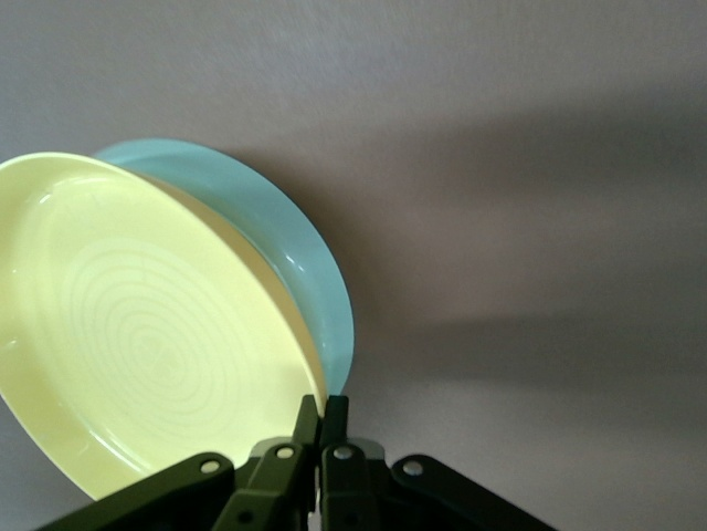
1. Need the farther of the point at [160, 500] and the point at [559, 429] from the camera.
point at [559, 429]
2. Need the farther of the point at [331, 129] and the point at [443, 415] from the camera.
point at [443, 415]
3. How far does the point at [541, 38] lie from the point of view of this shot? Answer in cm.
14.4
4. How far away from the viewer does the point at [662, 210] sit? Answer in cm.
15.5
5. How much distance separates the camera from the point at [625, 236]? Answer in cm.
16.2
